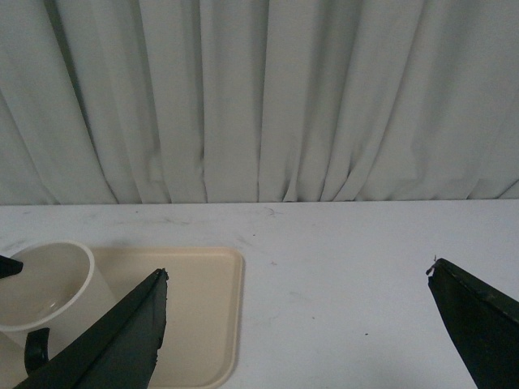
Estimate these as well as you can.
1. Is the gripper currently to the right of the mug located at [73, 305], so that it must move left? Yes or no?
Yes.
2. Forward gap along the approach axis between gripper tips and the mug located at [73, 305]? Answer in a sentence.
The mug located at [73, 305] lies ahead of the gripper tips, along the gripper axis, by 13.0 centimetres.
